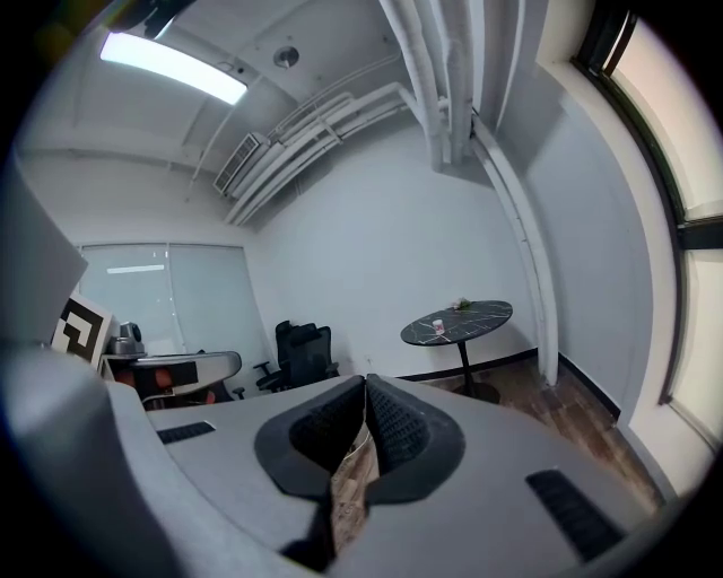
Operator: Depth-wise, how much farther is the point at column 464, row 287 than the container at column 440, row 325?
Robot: 0.48 metres
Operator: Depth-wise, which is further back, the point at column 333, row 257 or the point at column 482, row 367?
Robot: the point at column 333, row 257
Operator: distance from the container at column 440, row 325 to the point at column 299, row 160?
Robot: 2.21 metres
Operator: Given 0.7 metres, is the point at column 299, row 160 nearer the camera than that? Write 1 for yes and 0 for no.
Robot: 0
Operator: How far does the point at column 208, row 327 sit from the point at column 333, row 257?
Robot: 1.83 metres
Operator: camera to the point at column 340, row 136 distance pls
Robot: 1.48 metres
